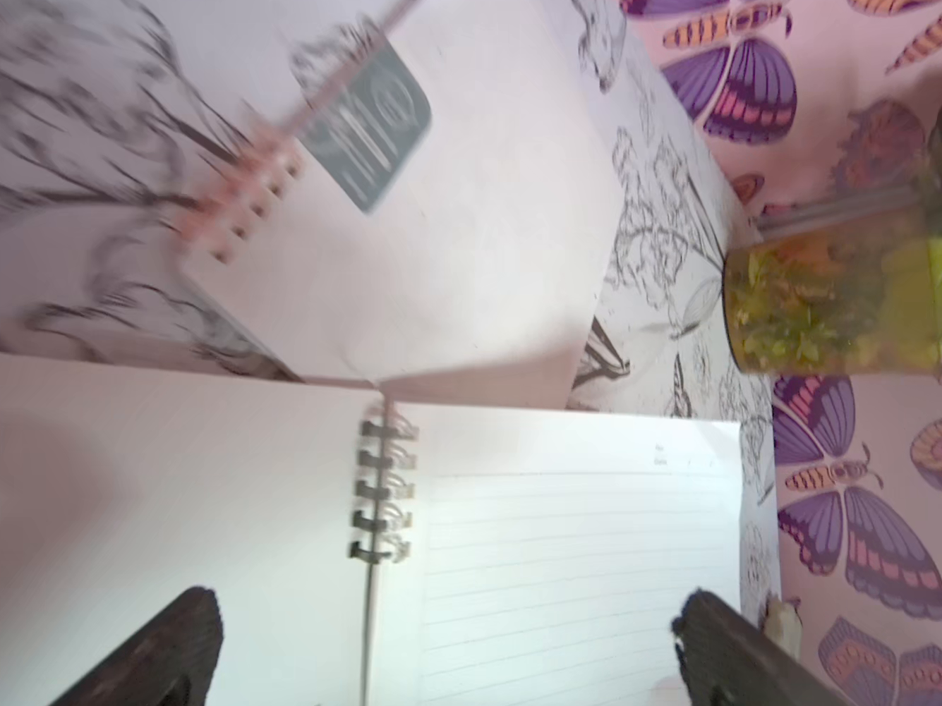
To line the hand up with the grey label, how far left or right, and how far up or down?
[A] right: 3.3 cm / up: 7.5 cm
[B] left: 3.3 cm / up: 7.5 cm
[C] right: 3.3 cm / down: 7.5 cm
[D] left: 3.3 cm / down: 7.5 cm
B

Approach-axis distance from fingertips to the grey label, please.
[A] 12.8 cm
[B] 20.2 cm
A

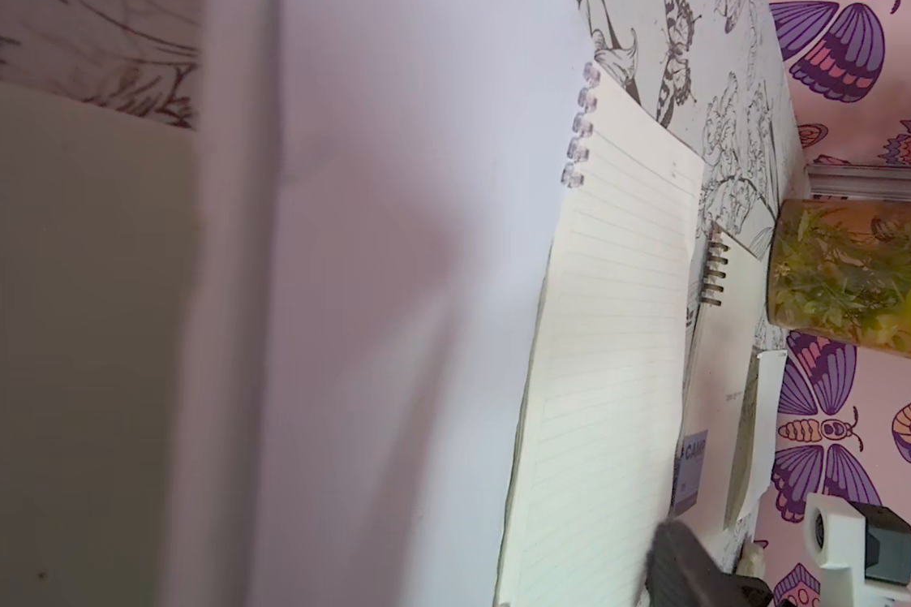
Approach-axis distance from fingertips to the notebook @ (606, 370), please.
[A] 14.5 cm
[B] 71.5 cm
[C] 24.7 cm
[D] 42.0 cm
A

